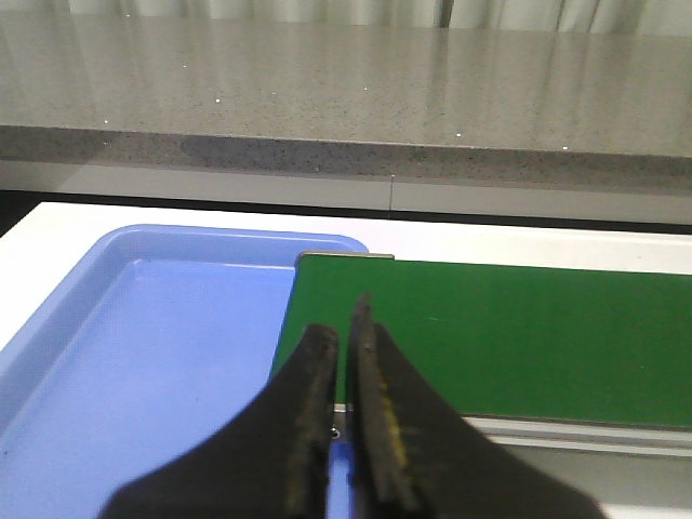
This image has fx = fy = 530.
Q: What's the depth of the flat green conveyor belt @ (519, 336) in this frame? Write "can't see it" for anything that's not in the picture.
A: Around 35.7 cm.
Q: is the camera less than 84 cm away from the shallow light-blue plastic tray @ (65, 358)
Write 1 for yes and 0 for no. Write "can't see it" for anything that's not in the picture.
A: 1
Q: At which pixel can you see a white table, and how far away, in centimeters? Write "can't see it" for anything that's not in the picture.
A: (43, 243), 56.6 cm
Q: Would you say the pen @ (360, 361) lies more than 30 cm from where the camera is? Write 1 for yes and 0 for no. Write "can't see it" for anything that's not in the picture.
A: can't see it
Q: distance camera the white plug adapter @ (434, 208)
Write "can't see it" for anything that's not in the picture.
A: can't see it
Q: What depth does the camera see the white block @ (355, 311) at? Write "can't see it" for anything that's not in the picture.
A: can't see it
